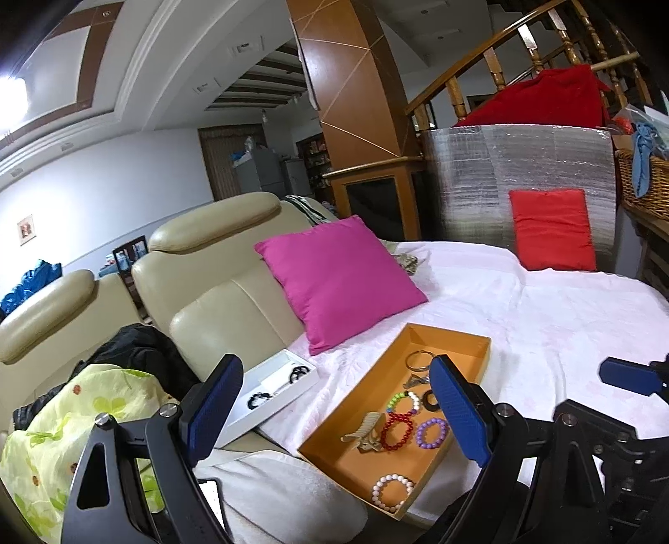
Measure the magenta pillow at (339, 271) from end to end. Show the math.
Real size: about 34.6 cm
Edges: (317, 225), (367, 328)
Size in the image = sqrt((367 - 317)^2 + (328 - 225)^2) = 114 px
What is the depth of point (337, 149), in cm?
114.6
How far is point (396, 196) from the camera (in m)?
1.105
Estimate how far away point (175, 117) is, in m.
2.880
